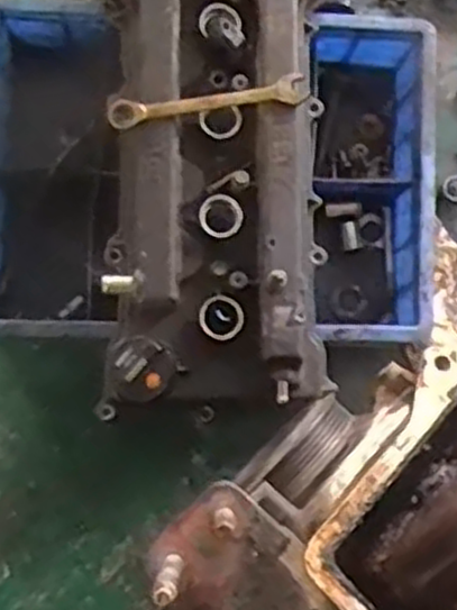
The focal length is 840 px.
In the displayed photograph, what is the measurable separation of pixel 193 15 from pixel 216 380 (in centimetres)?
31.8

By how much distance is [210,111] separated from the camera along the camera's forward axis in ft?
2.348

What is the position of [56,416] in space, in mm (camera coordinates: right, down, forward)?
(-170, 110, 844)

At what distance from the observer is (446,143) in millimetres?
901

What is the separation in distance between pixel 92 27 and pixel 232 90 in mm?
170

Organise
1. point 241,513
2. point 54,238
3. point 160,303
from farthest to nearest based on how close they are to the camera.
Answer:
point 54,238 → point 160,303 → point 241,513

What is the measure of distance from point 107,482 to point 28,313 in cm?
18.8

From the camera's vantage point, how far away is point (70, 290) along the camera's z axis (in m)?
0.784

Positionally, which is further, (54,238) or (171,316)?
(54,238)

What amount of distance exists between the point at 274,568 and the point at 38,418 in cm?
51.1

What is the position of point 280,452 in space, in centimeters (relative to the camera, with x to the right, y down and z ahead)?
(3.7, 10.4, 60.3)

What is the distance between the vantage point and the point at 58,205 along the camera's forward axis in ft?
2.704

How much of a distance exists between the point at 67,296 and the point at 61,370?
0.093 m

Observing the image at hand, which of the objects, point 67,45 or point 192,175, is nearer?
point 192,175

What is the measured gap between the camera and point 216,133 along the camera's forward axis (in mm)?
717

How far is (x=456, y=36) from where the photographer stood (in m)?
0.902

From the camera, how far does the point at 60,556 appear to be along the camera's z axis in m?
0.836

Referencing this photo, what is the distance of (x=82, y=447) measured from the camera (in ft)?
2.765

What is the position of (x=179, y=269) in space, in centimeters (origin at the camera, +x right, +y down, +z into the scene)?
(-4.2, -3.1, 72.4)

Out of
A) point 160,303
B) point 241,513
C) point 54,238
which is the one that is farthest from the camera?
point 54,238

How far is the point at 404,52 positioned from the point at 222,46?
0.716ft

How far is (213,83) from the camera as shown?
2.449ft
